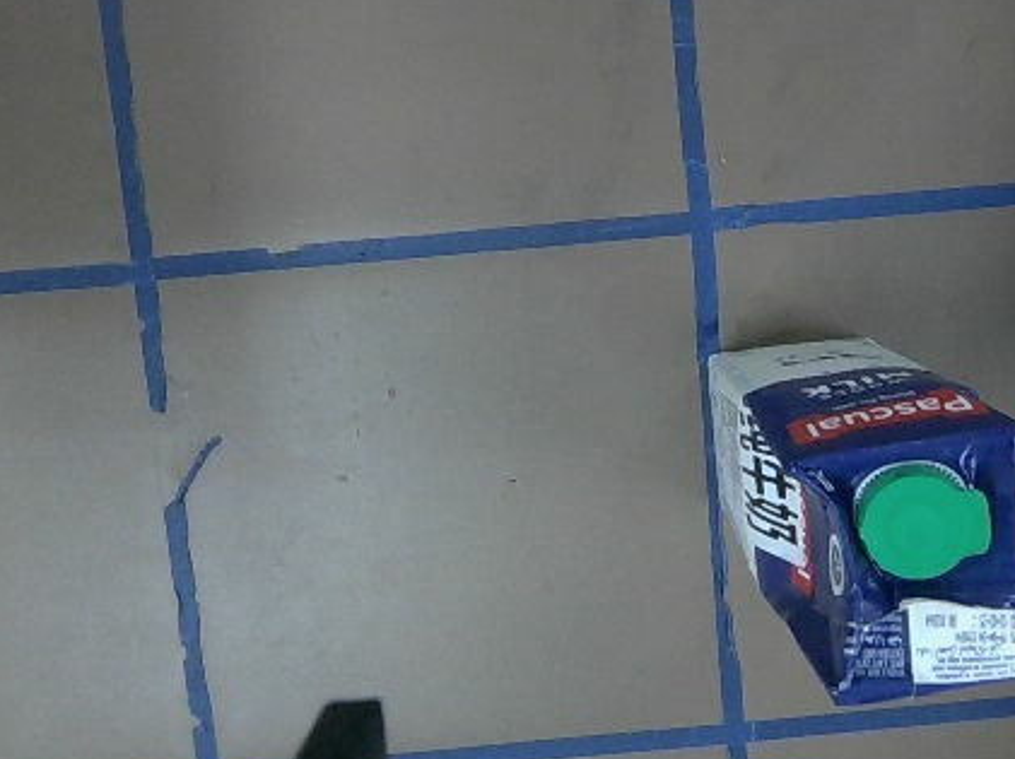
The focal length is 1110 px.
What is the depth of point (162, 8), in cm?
47.8
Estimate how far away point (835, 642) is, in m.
0.323
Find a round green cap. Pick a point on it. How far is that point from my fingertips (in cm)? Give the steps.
Where the fingertips would meet: at (721, 724), depth ≈ 16.0 cm
Round green cap: at (924, 519), depth ≈ 31.2 cm
Ahead = object depth - fingertip depth = 31.2 - 16.0 = 15.2 cm
Right of the fingertips ≈ 6.7 cm
Down from the fingertips ≈ 0.0 cm
Total distance = sqrt(ahead^2 + right^2 + down^2) = sqrt(15.2^2 + 6.7^2 + 0.0^2) = 16.6 cm
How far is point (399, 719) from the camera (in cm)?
52.0
